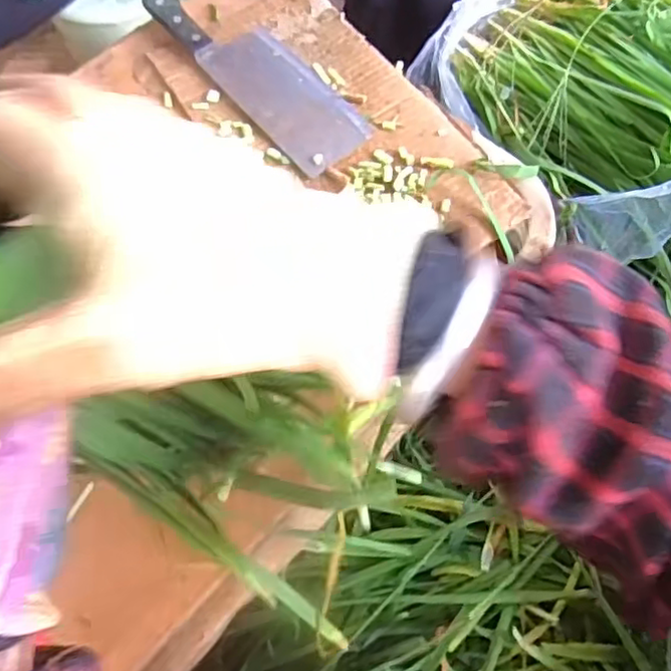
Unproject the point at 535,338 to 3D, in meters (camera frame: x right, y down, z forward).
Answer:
(0.058, 0.000, 0.180)

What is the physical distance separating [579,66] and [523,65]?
58mm

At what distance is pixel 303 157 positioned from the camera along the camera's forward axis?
1.834 feet

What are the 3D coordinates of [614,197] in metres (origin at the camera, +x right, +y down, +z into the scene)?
(0.225, -0.112, 0.480)

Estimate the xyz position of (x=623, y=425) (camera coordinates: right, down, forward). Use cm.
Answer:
(8.4, 2.6, 17.8)

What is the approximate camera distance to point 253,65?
607mm

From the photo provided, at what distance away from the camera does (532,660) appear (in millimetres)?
441

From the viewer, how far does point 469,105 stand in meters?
0.614

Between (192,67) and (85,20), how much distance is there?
0.400 metres

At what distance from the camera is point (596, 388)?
17.9 cm

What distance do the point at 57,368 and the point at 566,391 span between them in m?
0.134

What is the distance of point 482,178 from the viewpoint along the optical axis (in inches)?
20.02

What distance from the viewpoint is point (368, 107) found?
56.4 centimetres

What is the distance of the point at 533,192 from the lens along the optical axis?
51.1 centimetres

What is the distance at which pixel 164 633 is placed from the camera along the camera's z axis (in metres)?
0.467
